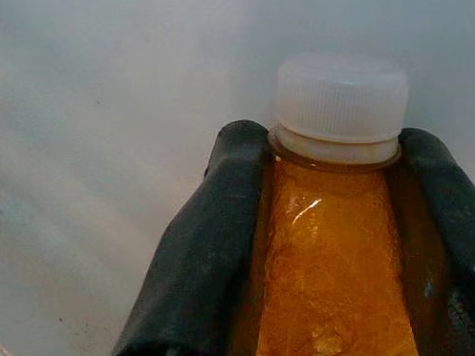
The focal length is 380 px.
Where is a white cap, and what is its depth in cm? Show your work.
Location: (343, 98)
Endpoints: (276, 105), (405, 110)
Size in pixels = √((405 - 276)² + (110 - 105)²) = 129 px
Real size ≈ 2.8 cm
Depth = focal length × real size / size in pixels = 380 × 2.8 / 129 = 8.2 cm
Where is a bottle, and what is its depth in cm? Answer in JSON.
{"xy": [332, 299], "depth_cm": 7.8}
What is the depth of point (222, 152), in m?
0.08
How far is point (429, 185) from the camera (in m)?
0.07
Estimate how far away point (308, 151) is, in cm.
7.9
